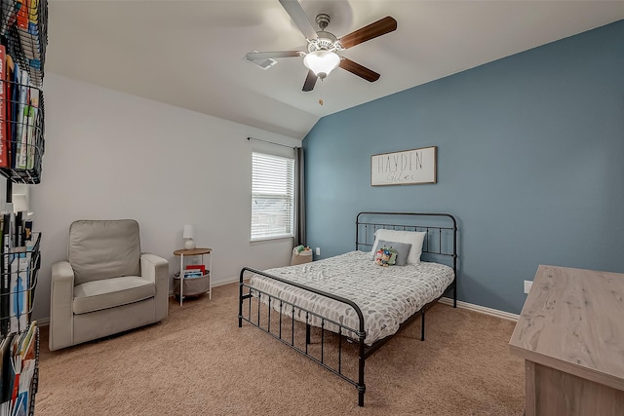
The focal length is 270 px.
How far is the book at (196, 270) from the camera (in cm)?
353.3
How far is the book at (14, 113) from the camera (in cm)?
79.7
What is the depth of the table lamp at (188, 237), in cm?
354.7
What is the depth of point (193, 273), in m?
3.44
